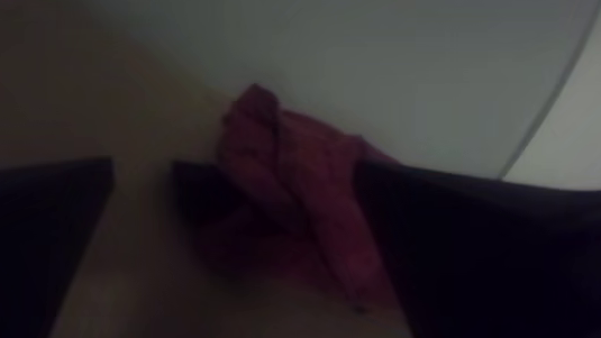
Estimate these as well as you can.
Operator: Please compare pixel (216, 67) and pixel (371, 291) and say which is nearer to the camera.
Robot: pixel (371, 291)
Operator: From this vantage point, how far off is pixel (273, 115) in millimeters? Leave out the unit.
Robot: 385
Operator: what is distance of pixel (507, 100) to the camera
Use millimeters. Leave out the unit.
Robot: 703
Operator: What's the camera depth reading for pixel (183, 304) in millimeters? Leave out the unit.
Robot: 242
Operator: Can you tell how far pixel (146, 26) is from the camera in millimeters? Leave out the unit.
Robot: 615
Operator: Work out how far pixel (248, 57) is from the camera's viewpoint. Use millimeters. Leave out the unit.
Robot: 649
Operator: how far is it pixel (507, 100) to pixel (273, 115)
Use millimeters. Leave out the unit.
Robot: 557
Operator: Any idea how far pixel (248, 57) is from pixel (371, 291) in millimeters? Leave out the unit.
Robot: 485
